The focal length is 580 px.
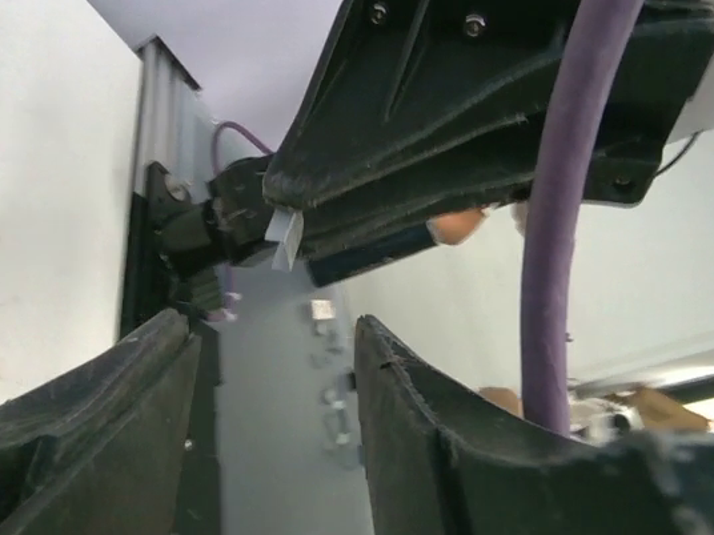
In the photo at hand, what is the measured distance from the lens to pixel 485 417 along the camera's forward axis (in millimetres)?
83

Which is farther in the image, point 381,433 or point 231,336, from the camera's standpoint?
point 231,336

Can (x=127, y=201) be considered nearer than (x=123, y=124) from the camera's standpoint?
Yes

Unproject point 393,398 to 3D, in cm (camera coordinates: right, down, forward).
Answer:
(0.5, 2.0, 9.1)

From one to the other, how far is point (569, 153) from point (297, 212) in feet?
0.260

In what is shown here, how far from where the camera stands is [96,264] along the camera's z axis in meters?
0.441

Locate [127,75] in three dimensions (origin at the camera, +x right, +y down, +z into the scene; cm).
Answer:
(-24.8, -20.8, 59.3)

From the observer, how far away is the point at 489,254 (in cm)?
271.2

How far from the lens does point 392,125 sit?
6.24 inches

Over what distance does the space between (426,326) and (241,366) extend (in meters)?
2.178

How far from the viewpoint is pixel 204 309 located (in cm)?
55.9

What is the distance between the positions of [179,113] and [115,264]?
29.0cm

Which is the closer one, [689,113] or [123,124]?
[689,113]

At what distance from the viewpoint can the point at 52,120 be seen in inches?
17.63

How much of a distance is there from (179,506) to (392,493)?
0.401 metres

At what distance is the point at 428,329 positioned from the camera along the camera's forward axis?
2.733 m

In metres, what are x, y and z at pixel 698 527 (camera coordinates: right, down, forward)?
(0.018, 0.013, 0.032)

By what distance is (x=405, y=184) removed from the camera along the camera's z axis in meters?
0.175

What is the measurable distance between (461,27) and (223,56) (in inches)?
23.99

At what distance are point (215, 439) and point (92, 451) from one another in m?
0.467

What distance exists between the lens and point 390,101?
0.526ft

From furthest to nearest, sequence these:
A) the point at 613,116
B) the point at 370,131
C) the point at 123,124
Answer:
the point at 123,124, the point at 613,116, the point at 370,131

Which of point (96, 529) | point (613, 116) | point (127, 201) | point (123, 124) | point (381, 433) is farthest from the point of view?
point (123, 124)
